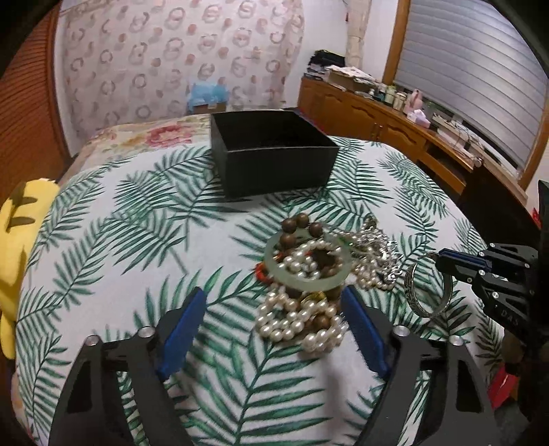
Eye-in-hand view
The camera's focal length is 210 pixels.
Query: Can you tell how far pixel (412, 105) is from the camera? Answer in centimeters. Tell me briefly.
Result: Roughly 109.4cm.
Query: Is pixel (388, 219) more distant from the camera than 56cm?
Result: no
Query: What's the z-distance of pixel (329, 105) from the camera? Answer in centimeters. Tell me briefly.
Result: Somewhere near 162.1cm.
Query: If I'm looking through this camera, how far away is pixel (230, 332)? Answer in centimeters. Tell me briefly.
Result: 13.1cm.
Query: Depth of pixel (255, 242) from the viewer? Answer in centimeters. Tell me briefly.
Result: Its depth is about 18.6cm.
